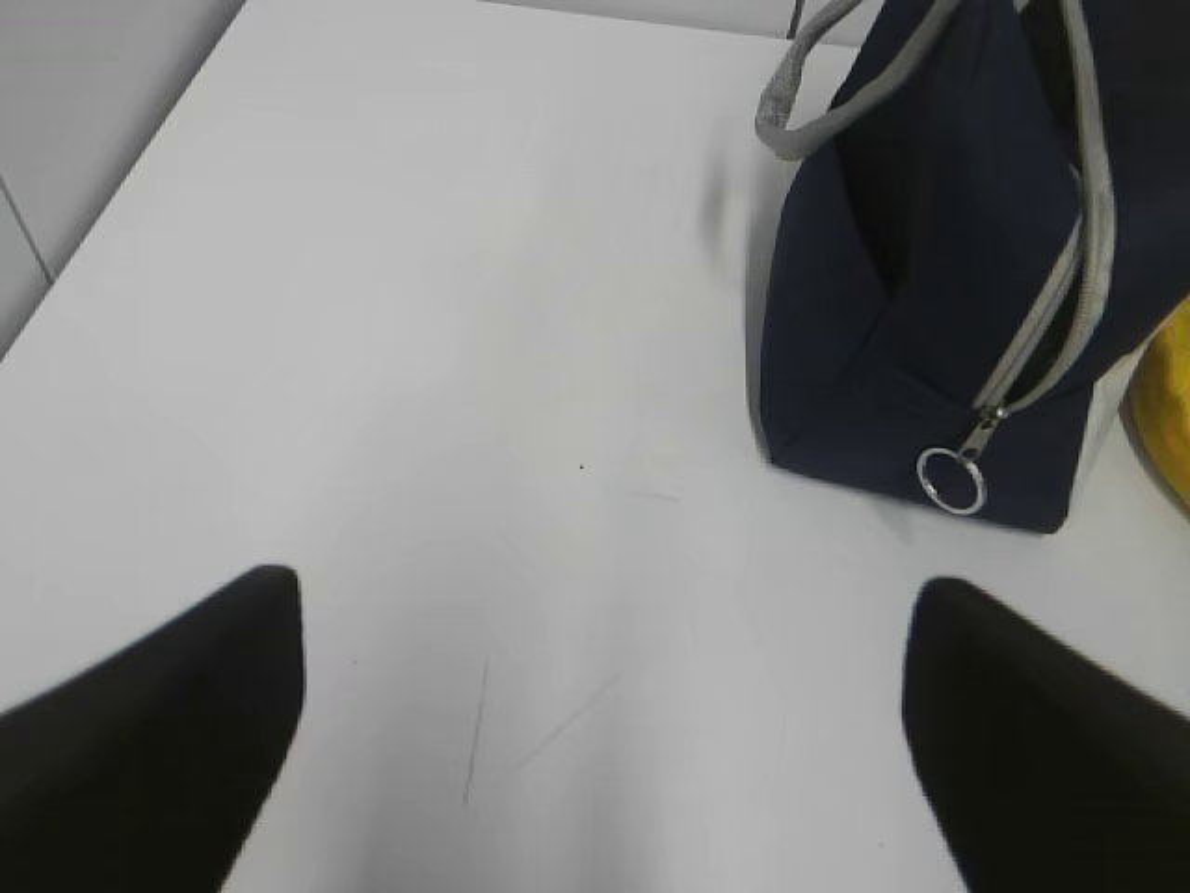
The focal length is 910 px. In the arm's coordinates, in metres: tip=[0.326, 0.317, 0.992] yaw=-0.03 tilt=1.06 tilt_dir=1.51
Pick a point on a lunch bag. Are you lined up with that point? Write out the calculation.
Lunch bag: at (930, 278)
Where the gripper would land if it went straight down: below the picture
Error right in the picture ≈ 0.121 m
Error up in the picture ≈ 0.196 m
Picture right, in the arm's axes = (cos(yaw), sin(yaw)) = (cos(-0.03), sin(-0.03)) = (1.000, -0.030)
Picture up, in the arm's axes = (-sin(yaw), cos(yaw)) = (0.030, 1.000)
Move = error right × picture right + error up × picture up = 0.121 × (1.000, -0.030) + 0.196 × (0.030, 1.000) = (0.127, 0.192) m
Goal = tip + move = (0.326, 0.317) + (0.127, 0.192) = (0.453, 0.509) m
Length of the move = √(0.127² + 0.192²) = 0.230 m
Lined up (within 0.02 m)? 0.230 ≥ 0.02, so no
